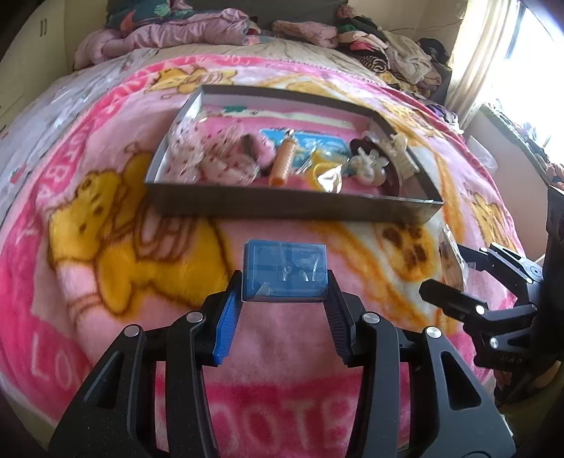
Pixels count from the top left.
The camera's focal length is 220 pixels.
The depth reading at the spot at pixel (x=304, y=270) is 105mm.
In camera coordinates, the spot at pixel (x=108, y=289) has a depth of 119mm.
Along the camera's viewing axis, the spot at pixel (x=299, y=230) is 187mm out.
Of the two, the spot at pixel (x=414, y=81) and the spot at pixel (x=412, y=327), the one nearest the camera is the spot at pixel (x=412, y=327).
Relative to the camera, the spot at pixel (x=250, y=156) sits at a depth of 195mm.
